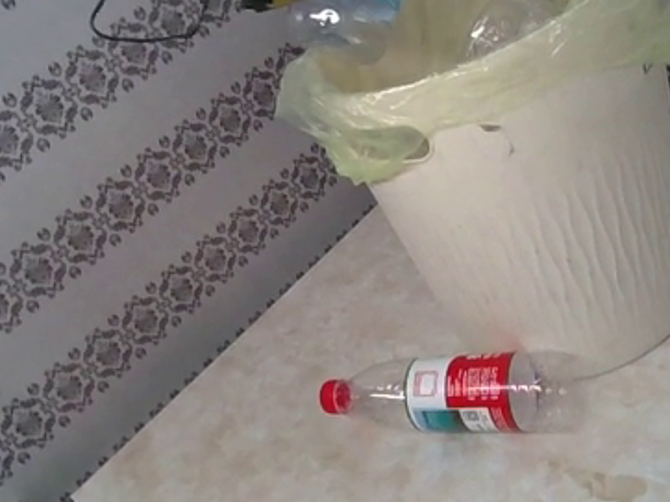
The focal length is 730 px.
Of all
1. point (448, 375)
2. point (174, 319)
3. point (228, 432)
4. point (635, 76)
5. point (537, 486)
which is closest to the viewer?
point (635, 76)

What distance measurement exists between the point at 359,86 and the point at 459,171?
0.18 meters

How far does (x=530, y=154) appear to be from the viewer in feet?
1.56

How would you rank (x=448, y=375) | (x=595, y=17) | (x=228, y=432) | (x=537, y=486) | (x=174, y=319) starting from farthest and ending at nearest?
1. (x=174, y=319)
2. (x=228, y=432)
3. (x=448, y=375)
4. (x=537, y=486)
5. (x=595, y=17)

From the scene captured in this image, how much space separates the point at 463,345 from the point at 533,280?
163mm

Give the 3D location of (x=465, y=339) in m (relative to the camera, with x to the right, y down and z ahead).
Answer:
(0.118, 0.081, 0.656)

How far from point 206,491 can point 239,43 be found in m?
0.54

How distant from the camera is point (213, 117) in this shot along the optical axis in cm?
91.6

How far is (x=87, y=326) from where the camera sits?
33.55 inches

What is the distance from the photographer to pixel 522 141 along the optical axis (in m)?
0.47

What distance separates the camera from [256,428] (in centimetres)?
74.5

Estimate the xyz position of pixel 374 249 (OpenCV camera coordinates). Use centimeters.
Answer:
(5.0, -0.2, 92.0)

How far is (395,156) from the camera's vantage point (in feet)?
1.66

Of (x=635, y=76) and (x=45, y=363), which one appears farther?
(x=45, y=363)

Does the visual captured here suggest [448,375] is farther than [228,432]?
No

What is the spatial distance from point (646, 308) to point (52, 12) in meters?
0.66

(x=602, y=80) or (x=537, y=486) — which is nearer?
(x=602, y=80)

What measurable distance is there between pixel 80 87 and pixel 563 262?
0.56 m

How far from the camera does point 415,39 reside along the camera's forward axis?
0.67 meters

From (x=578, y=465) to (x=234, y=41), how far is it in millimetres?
646

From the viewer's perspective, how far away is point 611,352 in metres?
0.58

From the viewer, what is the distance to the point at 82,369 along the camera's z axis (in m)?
0.85

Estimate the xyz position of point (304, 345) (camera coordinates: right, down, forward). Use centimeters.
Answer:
(-3.5, 10.8, 82.5)
